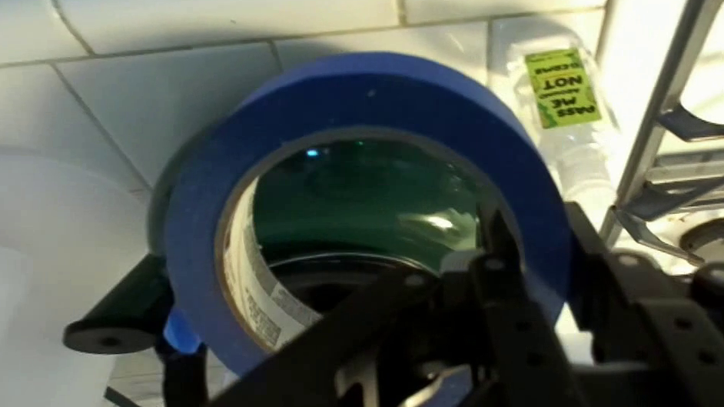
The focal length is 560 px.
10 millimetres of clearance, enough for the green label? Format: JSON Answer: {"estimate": false}
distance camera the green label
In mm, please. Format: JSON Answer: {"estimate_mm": 287}
